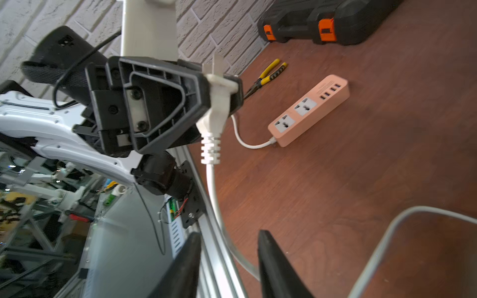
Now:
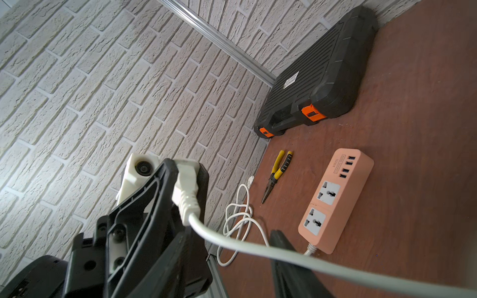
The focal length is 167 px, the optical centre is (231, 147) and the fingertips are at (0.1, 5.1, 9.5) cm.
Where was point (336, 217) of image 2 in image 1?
[301, 125]
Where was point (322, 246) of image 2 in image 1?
[281, 140]
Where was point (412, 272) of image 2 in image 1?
[330, 165]
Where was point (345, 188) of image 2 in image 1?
[319, 107]
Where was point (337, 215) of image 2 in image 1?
[302, 124]
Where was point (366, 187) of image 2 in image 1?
[333, 111]
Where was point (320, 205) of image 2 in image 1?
[293, 113]
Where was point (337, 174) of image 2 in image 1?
[318, 95]
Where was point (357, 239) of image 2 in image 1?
[307, 142]
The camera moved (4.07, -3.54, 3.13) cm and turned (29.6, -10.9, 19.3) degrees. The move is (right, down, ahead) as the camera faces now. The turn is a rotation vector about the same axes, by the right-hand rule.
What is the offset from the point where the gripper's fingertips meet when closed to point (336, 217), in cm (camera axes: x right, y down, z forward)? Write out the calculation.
Same point in image 1: (301, 125)
Lens distortion: small, but non-square pixels can throw off triangulation
Estimated depth: about 25.5 cm
Right of the camera: about 16.0 cm
Down from the camera: about 10.1 cm
Offset = (right, down, depth) - fingertips = (16.0, 10.1, 25.5) - (0.1, 5.1, 9.5) = (15.9, 5.0, 16.0) cm
If I closed now, would that point be between the fingertips? no
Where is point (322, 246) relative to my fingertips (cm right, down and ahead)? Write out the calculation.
Same point in image 1: (281, 140)
Lens distortion: small, but non-square pixels can throw off triangulation
Estimated depth: about 25.1 cm
Right of the camera: about 13.7 cm
Down from the camera: about 13.9 cm
Offset = (right, down, depth) - fingertips = (13.7, 13.9, 25.1) - (0.1, 5.1, 9.5) = (13.6, 8.8, 15.6) cm
If I closed now, would that point be between the fingertips? no
